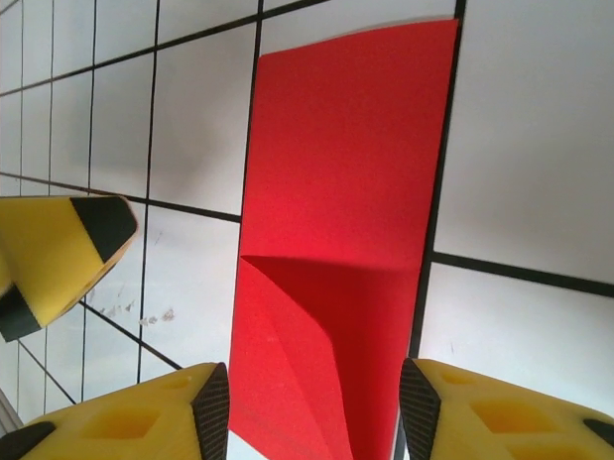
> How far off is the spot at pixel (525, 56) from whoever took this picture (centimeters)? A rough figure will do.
About 12 centimeters.
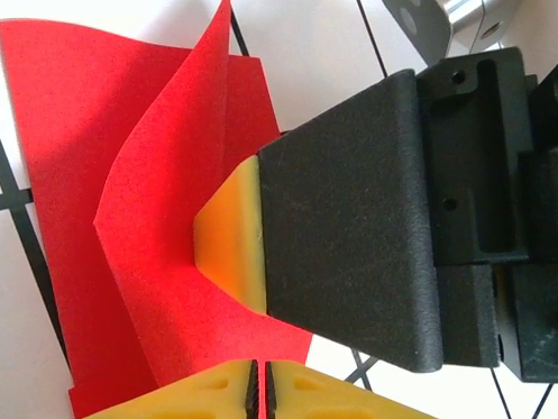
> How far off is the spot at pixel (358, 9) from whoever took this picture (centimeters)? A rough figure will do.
About 25 centimeters.
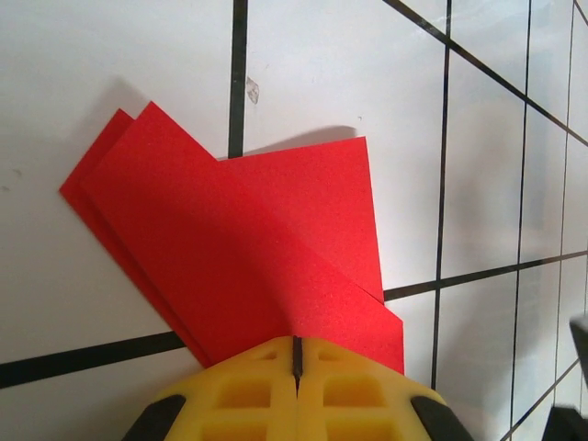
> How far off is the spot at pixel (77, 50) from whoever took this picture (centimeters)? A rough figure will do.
About 6 centimeters.
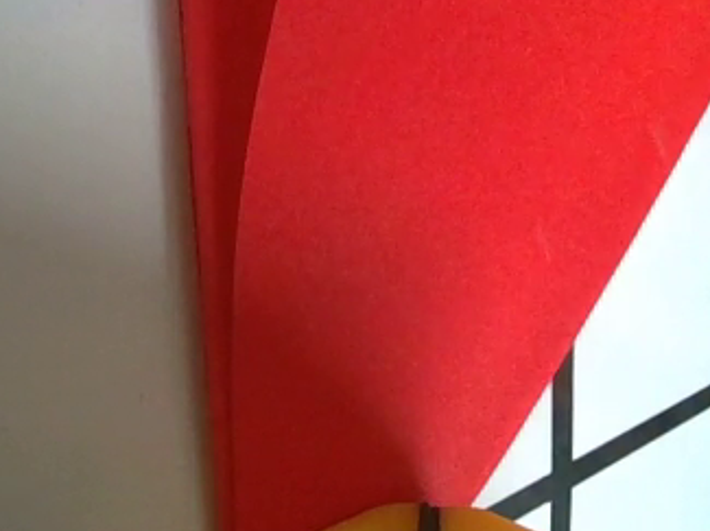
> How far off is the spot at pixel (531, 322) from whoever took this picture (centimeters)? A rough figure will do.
About 10 centimeters.
